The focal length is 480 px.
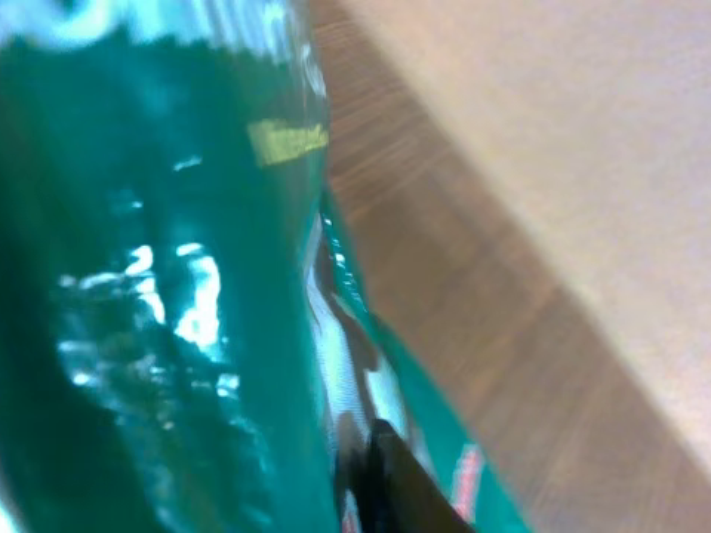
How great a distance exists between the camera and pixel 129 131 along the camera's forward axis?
7.21 inches

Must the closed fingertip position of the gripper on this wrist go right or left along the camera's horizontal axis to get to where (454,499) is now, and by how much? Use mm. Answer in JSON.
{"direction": "right", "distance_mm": 46}

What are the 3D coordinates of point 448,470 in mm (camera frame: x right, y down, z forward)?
(39, 86, 205)

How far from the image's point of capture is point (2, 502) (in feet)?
0.399

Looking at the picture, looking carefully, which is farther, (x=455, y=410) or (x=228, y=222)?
(x=455, y=410)

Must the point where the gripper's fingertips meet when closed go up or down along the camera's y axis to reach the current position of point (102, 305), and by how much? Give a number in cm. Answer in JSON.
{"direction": "up", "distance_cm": 2.2}

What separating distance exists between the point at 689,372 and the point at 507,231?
0.132m

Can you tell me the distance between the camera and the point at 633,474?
0.268 meters

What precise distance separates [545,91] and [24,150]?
24.2cm

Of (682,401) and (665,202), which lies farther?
(682,401)

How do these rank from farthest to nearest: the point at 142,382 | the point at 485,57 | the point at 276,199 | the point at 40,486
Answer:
the point at 485,57, the point at 276,199, the point at 142,382, the point at 40,486

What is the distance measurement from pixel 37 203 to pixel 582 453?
27.2cm

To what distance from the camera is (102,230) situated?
0.535 feet

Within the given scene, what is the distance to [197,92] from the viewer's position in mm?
204

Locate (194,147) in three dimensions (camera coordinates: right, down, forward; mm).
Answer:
(-66, -49, 192)

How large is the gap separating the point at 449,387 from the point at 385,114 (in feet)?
0.493

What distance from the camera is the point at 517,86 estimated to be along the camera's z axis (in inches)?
10.48

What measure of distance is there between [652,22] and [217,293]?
221mm

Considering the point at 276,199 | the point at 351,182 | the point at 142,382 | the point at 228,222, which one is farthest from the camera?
the point at 351,182

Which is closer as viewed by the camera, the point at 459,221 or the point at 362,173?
the point at 362,173

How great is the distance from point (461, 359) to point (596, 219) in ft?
0.388

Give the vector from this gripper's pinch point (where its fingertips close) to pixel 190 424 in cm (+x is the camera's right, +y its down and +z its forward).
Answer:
(-4.7, 1.6, 5.6)

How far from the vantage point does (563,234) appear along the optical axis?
29.1cm

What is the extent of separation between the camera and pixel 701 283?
259 millimetres

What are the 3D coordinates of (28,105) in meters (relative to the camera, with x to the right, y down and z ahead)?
(-0.118, -0.058, 0.166)

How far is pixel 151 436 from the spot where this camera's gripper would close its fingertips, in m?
0.078

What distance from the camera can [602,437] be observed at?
266 millimetres
